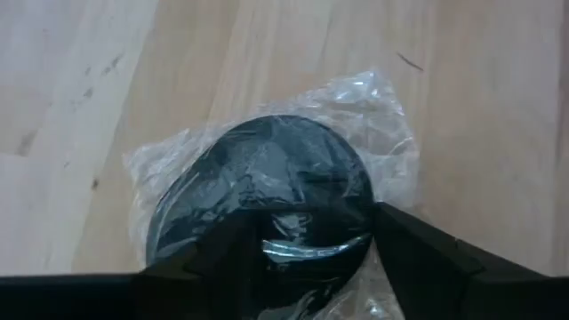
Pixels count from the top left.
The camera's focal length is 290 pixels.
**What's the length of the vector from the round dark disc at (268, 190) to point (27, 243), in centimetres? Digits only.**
12.6

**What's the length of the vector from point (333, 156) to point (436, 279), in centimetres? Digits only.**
5.1

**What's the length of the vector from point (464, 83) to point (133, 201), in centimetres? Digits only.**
15.4

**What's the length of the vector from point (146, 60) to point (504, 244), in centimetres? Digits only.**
17.9

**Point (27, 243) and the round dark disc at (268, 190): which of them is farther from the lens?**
point (27, 243)

